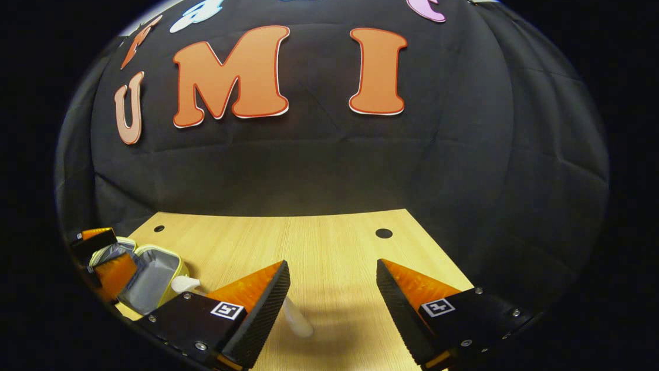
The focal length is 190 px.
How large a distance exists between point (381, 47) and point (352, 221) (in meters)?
0.597

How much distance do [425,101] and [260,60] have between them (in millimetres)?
469

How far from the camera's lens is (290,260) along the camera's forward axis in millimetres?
432

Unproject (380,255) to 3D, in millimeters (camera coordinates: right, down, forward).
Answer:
(131, 203, 443)

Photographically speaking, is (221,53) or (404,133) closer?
(221,53)

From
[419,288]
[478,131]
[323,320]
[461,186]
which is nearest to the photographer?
[419,288]

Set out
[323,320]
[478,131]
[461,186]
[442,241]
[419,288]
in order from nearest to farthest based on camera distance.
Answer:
1. [419,288]
2. [323,320]
3. [478,131]
4. [461,186]
5. [442,241]

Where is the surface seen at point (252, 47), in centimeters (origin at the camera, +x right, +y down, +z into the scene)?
(-19.2, -38.8, 31.5)

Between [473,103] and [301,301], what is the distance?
0.807m

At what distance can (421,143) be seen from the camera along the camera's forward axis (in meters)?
0.520

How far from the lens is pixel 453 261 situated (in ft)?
2.003

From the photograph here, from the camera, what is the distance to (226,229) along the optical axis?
1.770 ft

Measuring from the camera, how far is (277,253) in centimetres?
45.6

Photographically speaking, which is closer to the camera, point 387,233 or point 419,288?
point 419,288

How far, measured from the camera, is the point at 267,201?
0.577 meters

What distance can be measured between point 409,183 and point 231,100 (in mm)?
605

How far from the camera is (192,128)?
0.410 meters

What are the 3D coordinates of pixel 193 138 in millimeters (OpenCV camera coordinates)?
(-393, -151, 427)

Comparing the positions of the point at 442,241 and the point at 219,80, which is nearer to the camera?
the point at 219,80

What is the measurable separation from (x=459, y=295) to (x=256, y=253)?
19.18 inches

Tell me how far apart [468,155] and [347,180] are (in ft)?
1.409

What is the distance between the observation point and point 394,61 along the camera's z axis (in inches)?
14.99

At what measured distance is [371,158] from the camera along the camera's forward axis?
530 millimetres
